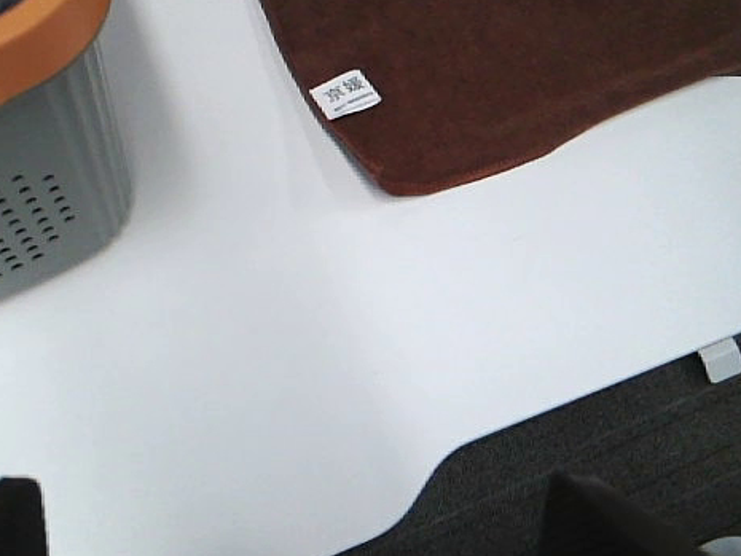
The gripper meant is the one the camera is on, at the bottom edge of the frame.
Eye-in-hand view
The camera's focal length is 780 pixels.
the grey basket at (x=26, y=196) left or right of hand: left
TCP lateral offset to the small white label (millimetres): right 34
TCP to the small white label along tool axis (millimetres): 360
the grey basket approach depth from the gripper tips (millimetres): 216
